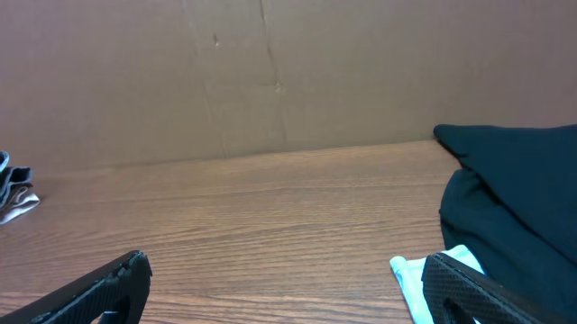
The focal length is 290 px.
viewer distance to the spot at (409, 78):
56.5 centimeters
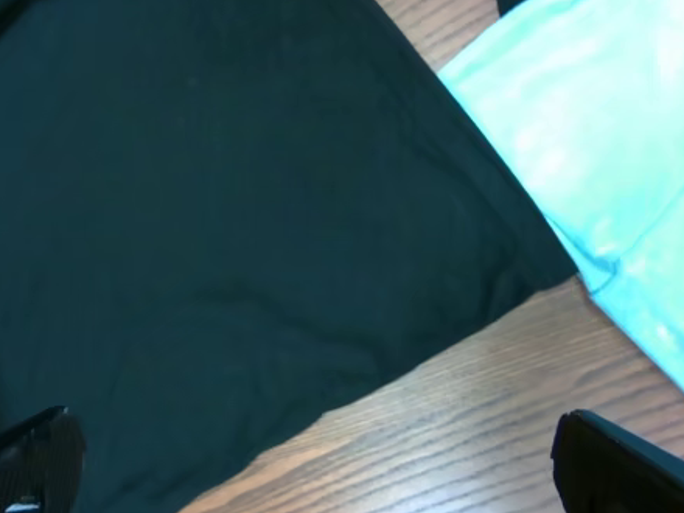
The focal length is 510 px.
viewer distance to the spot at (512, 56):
31.2 centimeters
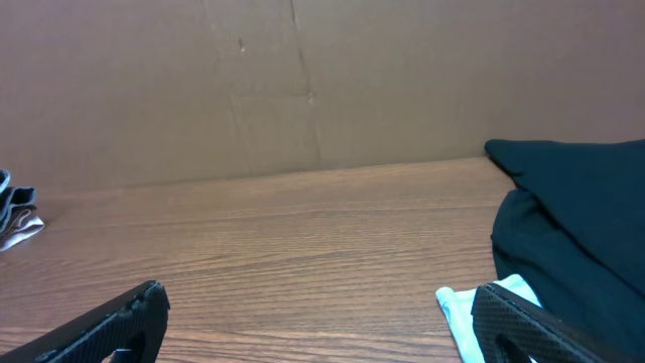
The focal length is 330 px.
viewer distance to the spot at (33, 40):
60.2 centimeters
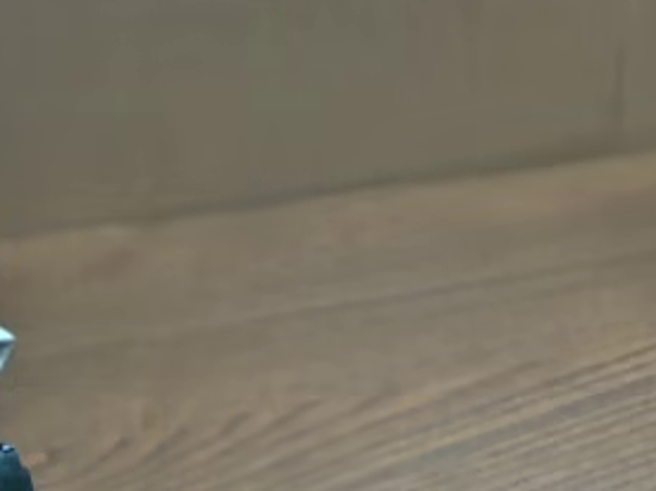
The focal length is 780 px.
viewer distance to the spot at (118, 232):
62.2 centimeters
